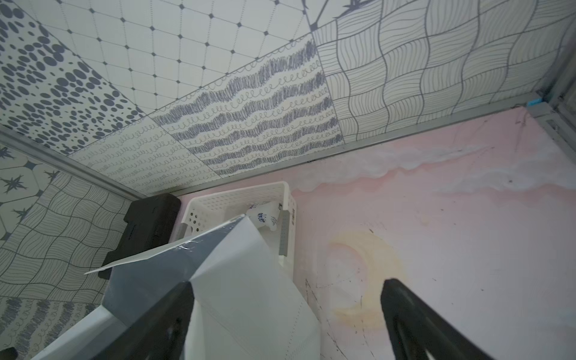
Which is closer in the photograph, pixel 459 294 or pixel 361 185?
pixel 459 294

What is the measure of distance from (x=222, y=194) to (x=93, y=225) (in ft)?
1.691

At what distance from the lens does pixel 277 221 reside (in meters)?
0.491

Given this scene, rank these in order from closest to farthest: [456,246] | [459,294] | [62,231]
[459,294] < [456,246] < [62,231]

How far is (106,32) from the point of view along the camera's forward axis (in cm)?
34.3

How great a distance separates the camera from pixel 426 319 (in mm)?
69

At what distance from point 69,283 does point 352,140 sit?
898 millimetres

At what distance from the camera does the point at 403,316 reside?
0.079m

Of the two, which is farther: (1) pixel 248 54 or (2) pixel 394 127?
(2) pixel 394 127

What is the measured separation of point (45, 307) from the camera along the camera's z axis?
1.777ft

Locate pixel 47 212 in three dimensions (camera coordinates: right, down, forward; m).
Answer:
(-0.684, 0.098, 0.578)

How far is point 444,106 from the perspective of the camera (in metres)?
0.437

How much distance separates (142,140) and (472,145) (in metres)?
0.768

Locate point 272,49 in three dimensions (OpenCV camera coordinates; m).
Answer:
(-0.022, -0.207, 0.355)

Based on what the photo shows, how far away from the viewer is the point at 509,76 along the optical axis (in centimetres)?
38.1

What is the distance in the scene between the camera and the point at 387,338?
1.003 feet

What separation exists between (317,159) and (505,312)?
40.8 cm
